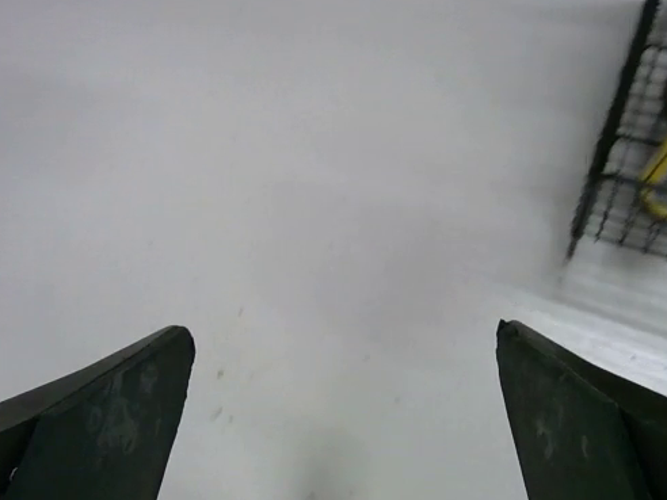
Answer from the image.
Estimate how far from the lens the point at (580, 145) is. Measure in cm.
The point at (580, 145) sits about 36.2 centimeters away.
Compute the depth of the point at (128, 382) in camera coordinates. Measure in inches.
Its depth is about 4.4 inches.
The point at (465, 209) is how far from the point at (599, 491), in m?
I get 0.299 meters.
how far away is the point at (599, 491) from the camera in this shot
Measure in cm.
Close to 8.2 centimeters.
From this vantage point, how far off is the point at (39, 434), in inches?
3.2 inches from the camera.
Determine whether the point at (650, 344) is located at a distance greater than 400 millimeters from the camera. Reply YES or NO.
NO.
